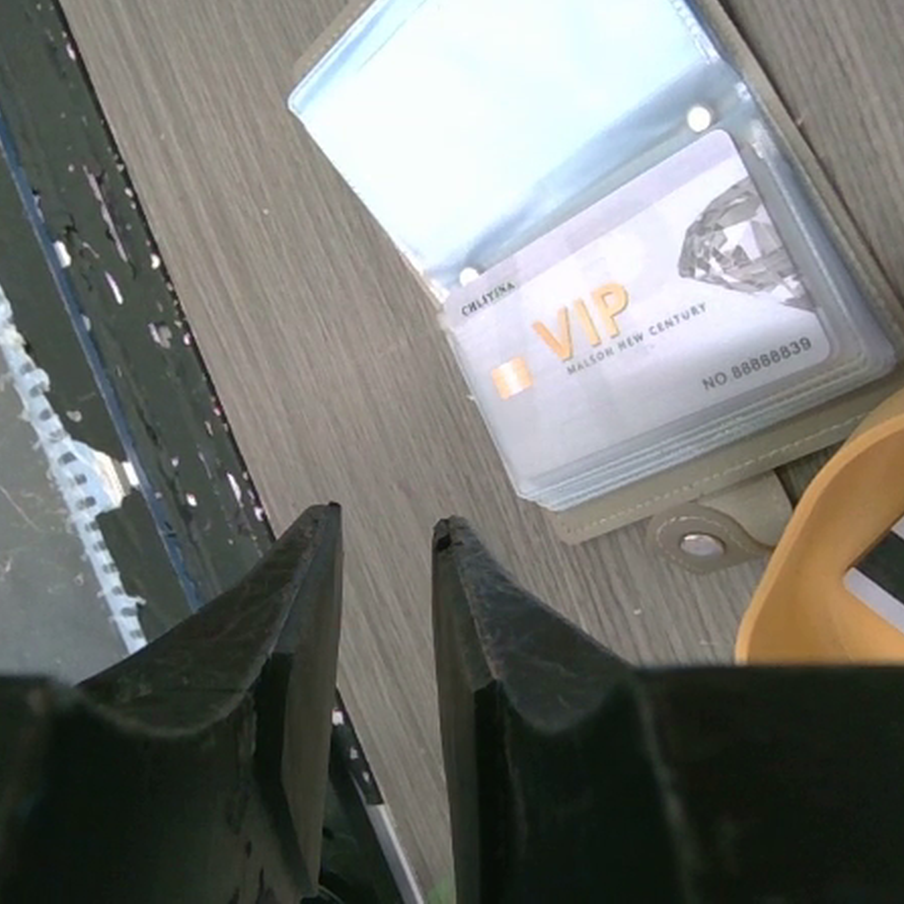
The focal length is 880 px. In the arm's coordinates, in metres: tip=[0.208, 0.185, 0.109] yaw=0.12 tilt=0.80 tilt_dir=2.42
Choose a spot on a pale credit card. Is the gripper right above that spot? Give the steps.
Pale credit card: pixel (641, 317)
Spot straight below the gripper: (590, 411)
Error right in the picture ≈ 0.011 m
Error up in the picture ≈ 0.025 m
Picture right, in the arm's axes = (cos(yaw), sin(yaw)) = (cos(0.12), sin(0.12)) = (0.993, 0.120)
Picture up, in the arm's axes = (-sin(yaw), cos(yaw)) = (-0.120, 0.993)
Move = error right × picture right + error up × picture up = 0.011 × (0.993, 0.120) + 0.025 × (-0.120, 0.993) = (0.008, 0.026) m
Target = tip + move = (0.208, 0.185) + (0.008, 0.026) = (0.216, 0.211) m
Length of the move = √(0.008² + 0.026²) = 0.027 m
Lined up (within 0.02 m)? 0.027 ≥ 0.02, so no
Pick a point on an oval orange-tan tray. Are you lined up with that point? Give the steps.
Oval orange-tan tray: pixel (807, 625)
Spot straight below the gripper: (590, 411)
Error right in the picture ≈ 0.056 m
Error up in the picture ≈ -0.041 m
Picture right, in the arm's axes = (cos(yaw), sin(yaw)) = (cos(0.12), sin(0.12)) = (0.993, 0.120)
Picture up, in the arm's axes = (-sin(yaw), cos(yaw)) = (-0.120, 0.993)
Move = error right × picture right + error up × picture up = 0.056 × (0.993, 0.120) + (-0.041) × (-0.120, 0.993) = (0.061, -0.034) m
Target = tip + move = (0.208, 0.185) + (0.061, -0.034) = (0.269, 0.151) m
Length of the move = √(0.061² + (-0.034)²) = 0.070 m
Lined up (within 0.02 m)? 0.070 ≥ 0.02, so no
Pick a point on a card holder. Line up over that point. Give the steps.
Card holder: pixel (534, 102)
Spot straight below the gripper: (590, 411)
Error right in the picture ≈ -0.019 m
Error up in the picture ≈ 0.074 m
Picture right, in the arm's axes = (cos(yaw), sin(yaw)) = (cos(0.12), sin(0.12)) = (0.993, 0.120)
Picture up, in the arm's axes = (-sin(yaw), cos(yaw)) = (-0.120, 0.993)
Move = error right × picture right + error up × picture up = -0.019 × (0.993, 0.120) + 0.074 × (-0.120, 0.993) = (-0.028, 0.071) m
Target = tip + move = (0.208, 0.185) + (-0.028, 0.071) = (0.180, 0.256) m
Length of the move = √((-0.028)² + 0.071²) = 0.076 m
Already lined up (within 0.02 m)? 0.076 ≥ 0.02, so no
